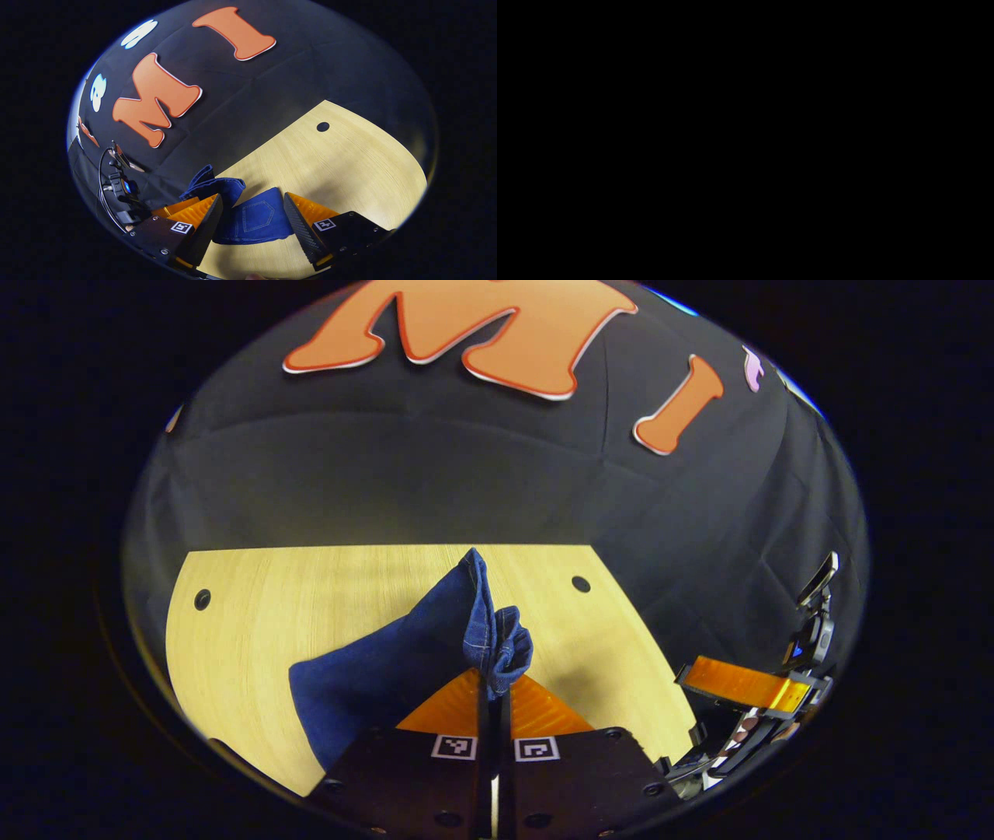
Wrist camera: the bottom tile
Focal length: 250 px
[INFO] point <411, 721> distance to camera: 7.7 centimeters
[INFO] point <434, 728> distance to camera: 7.2 centimeters
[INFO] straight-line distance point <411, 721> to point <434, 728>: 1.1 centimeters
